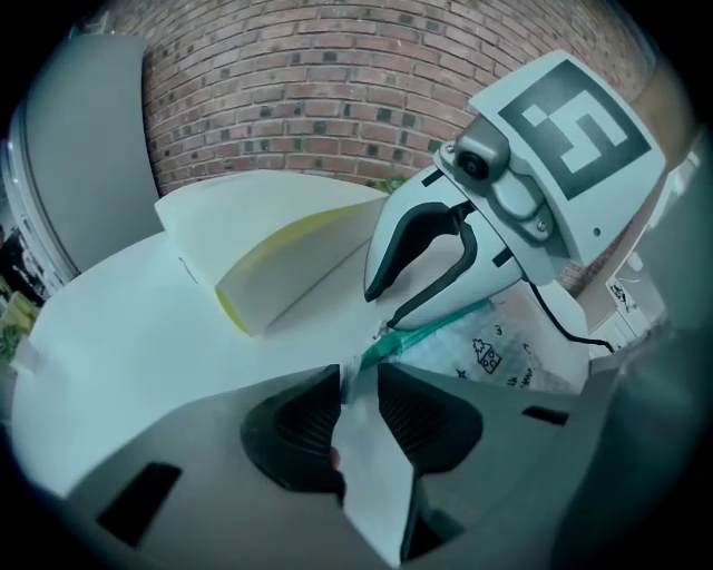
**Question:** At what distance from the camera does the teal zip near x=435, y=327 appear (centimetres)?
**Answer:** 12.7 cm.

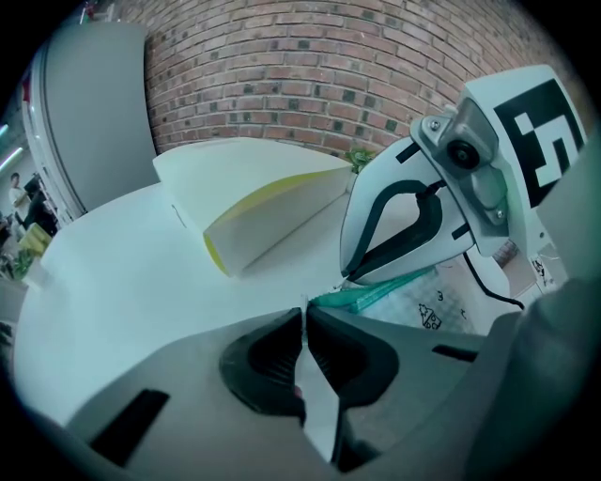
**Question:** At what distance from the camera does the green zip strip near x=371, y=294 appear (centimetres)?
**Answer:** 12.2 cm.

